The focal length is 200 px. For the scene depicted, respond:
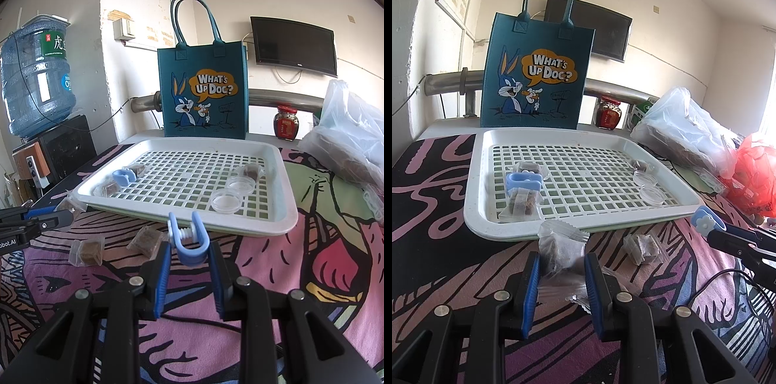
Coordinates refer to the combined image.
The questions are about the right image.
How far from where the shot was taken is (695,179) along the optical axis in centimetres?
43.8

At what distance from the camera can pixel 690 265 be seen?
0.208 meters

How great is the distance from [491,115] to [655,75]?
1916 mm

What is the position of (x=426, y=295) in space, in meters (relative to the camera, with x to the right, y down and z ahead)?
(-0.121, 0.080, 0.105)

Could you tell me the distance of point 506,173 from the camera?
254 millimetres

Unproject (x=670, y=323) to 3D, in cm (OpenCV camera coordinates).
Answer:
(3.6, 5.0, 6.2)

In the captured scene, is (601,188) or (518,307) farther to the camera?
(601,188)

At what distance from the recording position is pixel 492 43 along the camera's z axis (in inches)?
12.76

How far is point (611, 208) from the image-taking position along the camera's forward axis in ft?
0.793

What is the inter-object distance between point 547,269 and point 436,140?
361 mm

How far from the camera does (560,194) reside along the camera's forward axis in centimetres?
24.2

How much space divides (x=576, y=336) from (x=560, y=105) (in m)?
0.498

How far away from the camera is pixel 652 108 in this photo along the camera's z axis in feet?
1.767

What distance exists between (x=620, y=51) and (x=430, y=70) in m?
1.561

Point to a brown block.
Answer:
(559, 251)

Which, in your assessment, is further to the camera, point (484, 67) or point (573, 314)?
point (484, 67)

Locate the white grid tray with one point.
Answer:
(481, 222)

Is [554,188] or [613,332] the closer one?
[613,332]

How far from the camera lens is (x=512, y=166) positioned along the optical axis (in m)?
0.272
